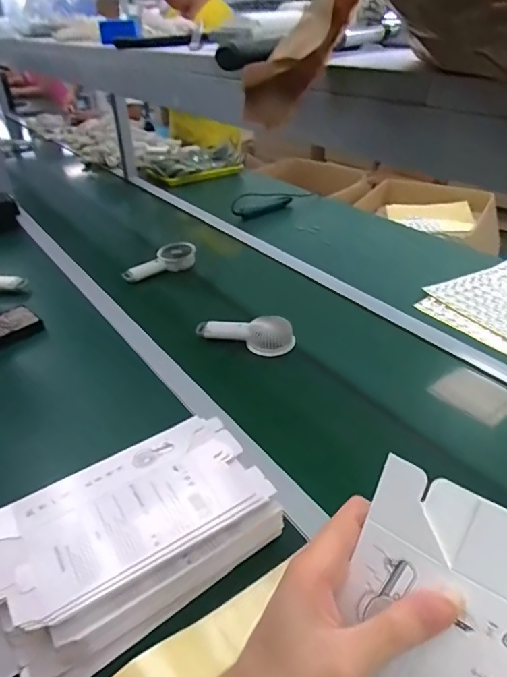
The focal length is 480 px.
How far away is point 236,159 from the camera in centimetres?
169.1

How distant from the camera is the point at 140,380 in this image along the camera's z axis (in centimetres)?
108.0

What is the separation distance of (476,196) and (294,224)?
898mm

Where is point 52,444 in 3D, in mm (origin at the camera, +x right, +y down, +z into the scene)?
(-421, 221, 1006)

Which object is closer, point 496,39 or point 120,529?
point 496,39

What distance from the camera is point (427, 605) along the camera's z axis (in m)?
0.229

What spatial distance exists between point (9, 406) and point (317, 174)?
1.525 meters

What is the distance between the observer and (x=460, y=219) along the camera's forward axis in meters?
1.769

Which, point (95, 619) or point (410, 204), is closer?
point (95, 619)

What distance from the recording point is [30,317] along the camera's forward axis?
979mm

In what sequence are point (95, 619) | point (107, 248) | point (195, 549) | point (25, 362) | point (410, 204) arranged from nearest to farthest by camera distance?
point (95, 619), point (195, 549), point (25, 362), point (107, 248), point (410, 204)

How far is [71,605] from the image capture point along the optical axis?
0.442 meters

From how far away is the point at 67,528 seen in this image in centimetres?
50.4

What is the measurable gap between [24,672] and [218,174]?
4.940 feet

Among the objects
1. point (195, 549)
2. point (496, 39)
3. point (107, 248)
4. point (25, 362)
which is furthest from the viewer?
point (107, 248)

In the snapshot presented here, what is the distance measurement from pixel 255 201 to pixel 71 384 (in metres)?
0.711

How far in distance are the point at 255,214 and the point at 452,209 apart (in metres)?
0.883

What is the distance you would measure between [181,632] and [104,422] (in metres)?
0.645

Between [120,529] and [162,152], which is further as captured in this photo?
[162,152]

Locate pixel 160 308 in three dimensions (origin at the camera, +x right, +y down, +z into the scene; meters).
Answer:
(-0.226, -0.073, 1.168)

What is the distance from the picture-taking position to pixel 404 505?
24.7cm

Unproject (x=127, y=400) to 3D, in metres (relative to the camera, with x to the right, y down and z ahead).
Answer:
(-0.283, 0.138, 1.078)

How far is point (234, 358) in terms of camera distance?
3.005 ft
